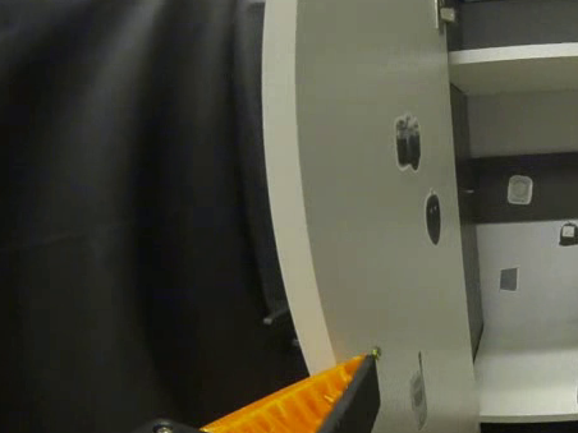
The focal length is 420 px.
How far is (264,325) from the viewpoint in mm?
896

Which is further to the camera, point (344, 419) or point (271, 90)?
point (271, 90)

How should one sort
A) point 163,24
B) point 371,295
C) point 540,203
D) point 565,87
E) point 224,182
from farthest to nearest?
point 224,182 > point 163,24 > point 540,203 > point 565,87 > point 371,295

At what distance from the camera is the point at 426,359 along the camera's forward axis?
246 mm

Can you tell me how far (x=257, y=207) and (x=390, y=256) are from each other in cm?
67.0

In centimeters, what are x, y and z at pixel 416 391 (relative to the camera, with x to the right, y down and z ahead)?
(6.6, 12.3, 22.3)

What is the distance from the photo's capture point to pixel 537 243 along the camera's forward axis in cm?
55.6

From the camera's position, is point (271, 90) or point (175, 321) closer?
point (271, 90)

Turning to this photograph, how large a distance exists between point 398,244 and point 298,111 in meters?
0.114

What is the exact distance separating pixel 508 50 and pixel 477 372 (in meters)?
0.492

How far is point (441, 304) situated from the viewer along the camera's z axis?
0.950ft

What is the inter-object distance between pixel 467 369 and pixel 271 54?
0.380 m

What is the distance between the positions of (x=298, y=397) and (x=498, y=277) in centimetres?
59.1

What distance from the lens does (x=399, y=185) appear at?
0.221 metres

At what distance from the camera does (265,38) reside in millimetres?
137

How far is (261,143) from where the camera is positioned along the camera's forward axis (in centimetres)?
83.5

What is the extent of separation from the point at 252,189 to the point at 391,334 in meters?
0.689

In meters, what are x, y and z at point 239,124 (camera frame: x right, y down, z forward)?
(-0.114, -0.211, 0.857)

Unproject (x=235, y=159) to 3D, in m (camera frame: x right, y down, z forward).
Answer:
(-0.119, -0.133, 0.875)

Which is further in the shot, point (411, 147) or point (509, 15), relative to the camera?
point (509, 15)

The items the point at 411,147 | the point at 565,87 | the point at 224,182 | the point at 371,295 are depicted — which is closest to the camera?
the point at 371,295

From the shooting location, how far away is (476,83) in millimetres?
440

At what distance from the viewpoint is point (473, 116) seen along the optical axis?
0.580 m
